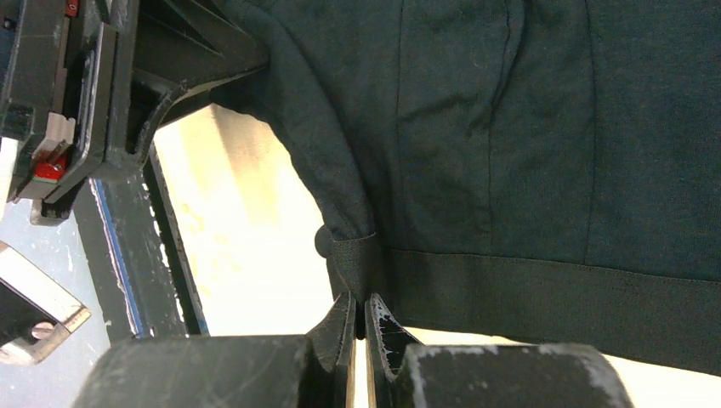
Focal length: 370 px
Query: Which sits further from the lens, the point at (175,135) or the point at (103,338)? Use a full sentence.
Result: Depth comparison of the point at (103,338) and the point at (175,135): the farther is the point at (103,338).
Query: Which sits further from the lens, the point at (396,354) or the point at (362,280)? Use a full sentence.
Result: Depth comparison of the point at (362,280) and the point at (396,354): the farther is the point at (362,280).
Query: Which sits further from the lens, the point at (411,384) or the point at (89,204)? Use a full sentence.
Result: Depth comparison of the point at (89,204) and the point at (411,384): the farther is the point at (89,204).
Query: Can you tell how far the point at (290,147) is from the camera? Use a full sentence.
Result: The camera is separated from the point at (290,147) by 208 mm.
